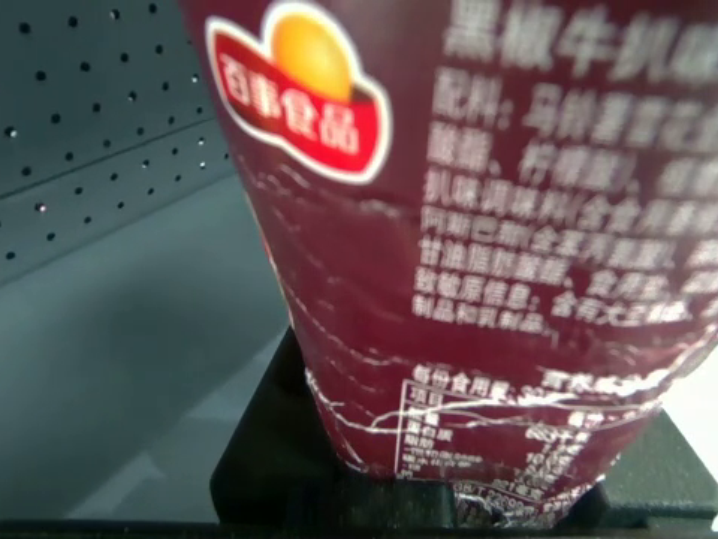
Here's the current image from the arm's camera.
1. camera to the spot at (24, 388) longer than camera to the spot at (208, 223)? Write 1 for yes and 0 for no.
0
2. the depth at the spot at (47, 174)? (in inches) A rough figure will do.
Roughly 12 in
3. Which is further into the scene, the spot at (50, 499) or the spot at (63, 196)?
The spot at (63, 196)
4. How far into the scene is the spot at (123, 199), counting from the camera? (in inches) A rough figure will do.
Roughly 14 in
